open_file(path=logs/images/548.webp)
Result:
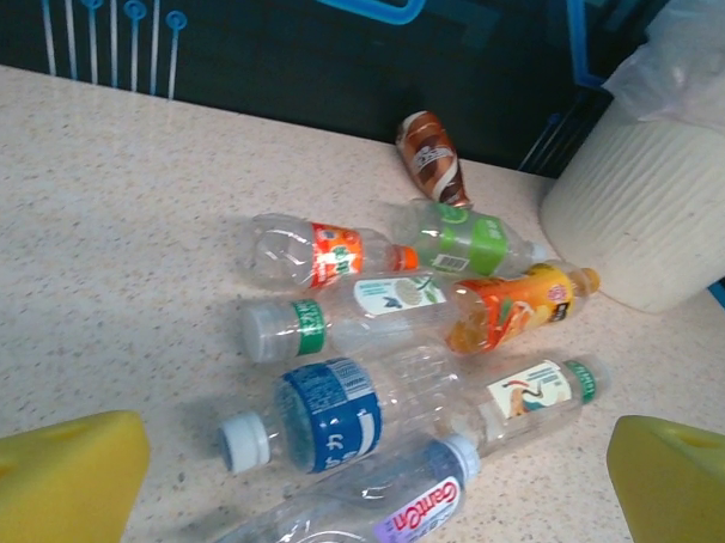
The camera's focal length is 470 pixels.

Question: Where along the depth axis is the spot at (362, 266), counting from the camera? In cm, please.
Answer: 37.9 cm

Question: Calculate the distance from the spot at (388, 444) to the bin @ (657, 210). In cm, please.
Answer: 38.2 cm

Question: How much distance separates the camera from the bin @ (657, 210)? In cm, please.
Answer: 47.4 cm

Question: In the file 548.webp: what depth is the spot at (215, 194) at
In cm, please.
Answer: 43.7 cm

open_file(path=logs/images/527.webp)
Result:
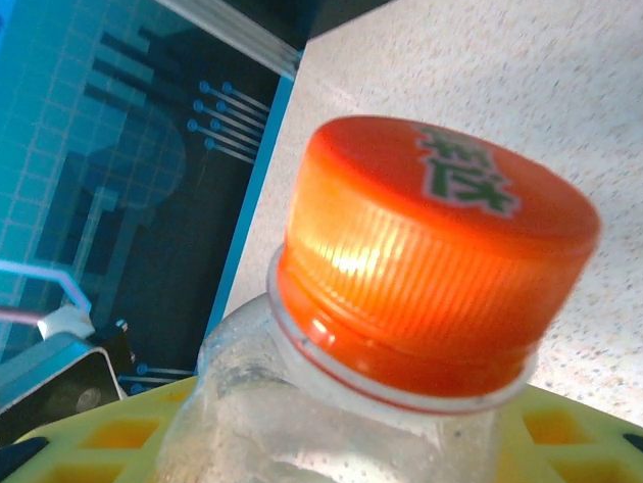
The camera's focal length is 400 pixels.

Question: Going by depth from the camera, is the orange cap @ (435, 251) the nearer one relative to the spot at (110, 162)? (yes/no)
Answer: Yes

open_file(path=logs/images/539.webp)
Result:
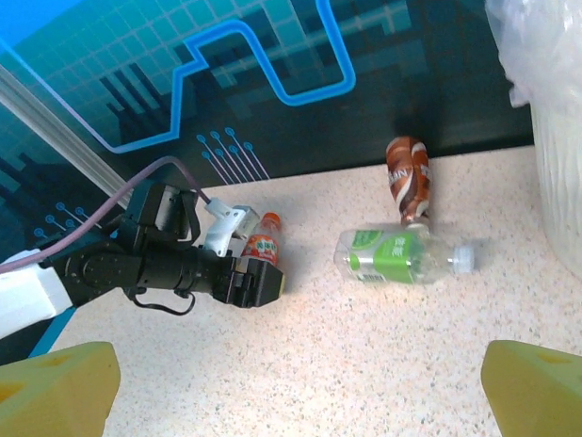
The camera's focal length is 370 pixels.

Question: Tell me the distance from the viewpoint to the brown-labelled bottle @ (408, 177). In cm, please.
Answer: 50.0 cm

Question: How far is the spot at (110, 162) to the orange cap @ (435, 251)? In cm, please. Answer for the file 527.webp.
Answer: 70.5 cm

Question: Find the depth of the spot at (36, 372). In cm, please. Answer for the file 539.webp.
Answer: 7.2 cm

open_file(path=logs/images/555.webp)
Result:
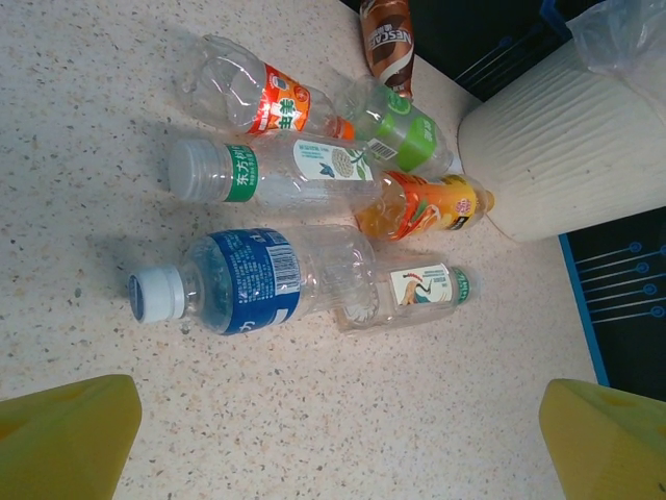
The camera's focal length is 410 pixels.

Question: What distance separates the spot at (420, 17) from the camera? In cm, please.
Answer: 54.3 cm

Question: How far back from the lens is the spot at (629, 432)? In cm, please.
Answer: 6.6 cm

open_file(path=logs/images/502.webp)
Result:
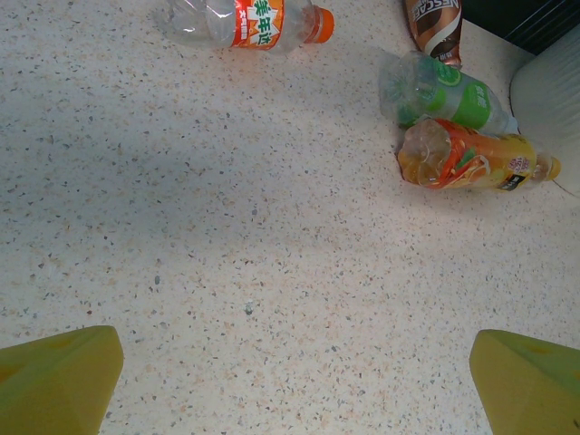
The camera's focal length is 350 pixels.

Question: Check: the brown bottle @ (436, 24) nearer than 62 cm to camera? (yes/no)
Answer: Yes

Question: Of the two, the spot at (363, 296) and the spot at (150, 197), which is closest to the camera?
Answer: The spot at (150, 197)

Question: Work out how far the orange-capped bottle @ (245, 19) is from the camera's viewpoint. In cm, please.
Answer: 26.5 cm

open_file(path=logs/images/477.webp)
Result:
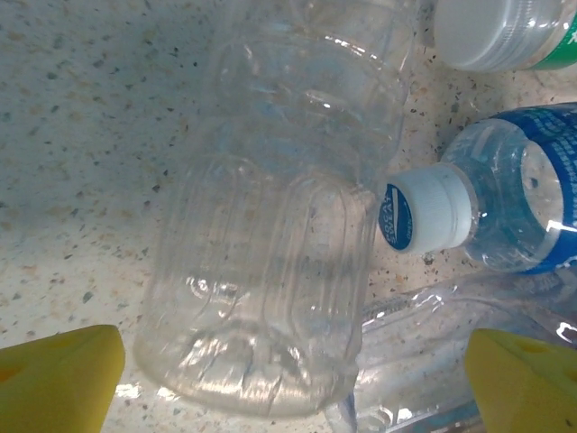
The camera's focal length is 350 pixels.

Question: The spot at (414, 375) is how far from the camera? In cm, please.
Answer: 17.5 cm

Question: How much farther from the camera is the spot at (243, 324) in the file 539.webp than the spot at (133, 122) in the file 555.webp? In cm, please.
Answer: 25.9 cm

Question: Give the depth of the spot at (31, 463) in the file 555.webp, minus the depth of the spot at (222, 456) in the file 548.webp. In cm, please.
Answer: -20.0 cm

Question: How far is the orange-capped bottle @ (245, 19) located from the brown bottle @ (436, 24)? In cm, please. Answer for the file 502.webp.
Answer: 24.4 cm

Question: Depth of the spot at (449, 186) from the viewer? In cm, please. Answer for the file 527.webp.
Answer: 6.1 cm

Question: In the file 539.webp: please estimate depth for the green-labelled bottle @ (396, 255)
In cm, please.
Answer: 42.9 cm

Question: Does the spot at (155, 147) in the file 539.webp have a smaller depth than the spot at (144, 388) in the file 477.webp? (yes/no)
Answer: No

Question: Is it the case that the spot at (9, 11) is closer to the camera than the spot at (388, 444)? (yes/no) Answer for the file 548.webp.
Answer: No

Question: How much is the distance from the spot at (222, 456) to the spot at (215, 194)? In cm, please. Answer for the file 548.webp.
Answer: 25.5 cm

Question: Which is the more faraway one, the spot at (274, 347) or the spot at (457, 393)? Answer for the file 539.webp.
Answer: The spot at (274, 347)

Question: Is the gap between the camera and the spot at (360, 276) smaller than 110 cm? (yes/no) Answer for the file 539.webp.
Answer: Yes

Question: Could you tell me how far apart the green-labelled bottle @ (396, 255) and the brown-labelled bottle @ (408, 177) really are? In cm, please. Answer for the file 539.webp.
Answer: 12.7 cm

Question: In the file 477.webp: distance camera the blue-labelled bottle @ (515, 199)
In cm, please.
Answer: 11.6 cm

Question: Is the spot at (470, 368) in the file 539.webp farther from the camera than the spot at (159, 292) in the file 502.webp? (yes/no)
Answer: Yes

